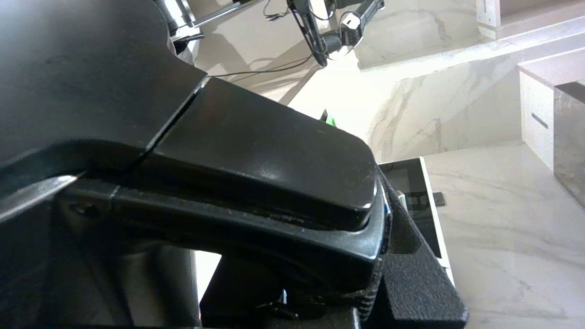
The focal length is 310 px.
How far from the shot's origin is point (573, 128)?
1000mm

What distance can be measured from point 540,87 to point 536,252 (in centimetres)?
63.8

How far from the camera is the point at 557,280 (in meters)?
0.80

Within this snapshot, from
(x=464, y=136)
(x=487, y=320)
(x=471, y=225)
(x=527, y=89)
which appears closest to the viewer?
(x=487, y=320)

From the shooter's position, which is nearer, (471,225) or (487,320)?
(487,320)

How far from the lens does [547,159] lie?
1175 mm

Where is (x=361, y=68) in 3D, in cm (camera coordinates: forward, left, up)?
(190.6, -42.0, 57.9)

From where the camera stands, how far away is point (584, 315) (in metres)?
0.72

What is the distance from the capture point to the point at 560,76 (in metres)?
1.13

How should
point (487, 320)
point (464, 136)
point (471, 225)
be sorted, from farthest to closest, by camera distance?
point (464, 136) > point (471, 225) > point (487, 320)

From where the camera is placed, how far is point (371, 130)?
1.54 meters

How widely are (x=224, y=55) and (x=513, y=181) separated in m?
1.35

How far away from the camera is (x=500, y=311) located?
0.78 meters

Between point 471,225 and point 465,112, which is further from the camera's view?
point 465,112

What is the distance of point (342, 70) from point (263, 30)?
1.316ft

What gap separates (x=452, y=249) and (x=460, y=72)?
2.495 ft

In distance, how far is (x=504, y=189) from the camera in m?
1.15

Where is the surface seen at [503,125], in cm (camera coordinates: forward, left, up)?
(136.6, -92.2, 16.8)

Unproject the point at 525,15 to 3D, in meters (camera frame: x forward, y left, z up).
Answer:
(1.532, -1.141, 0.732)

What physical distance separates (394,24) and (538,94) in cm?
88.6

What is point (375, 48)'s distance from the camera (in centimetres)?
188.2

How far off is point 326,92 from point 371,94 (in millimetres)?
386

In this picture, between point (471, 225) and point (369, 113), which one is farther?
point (369, 113)
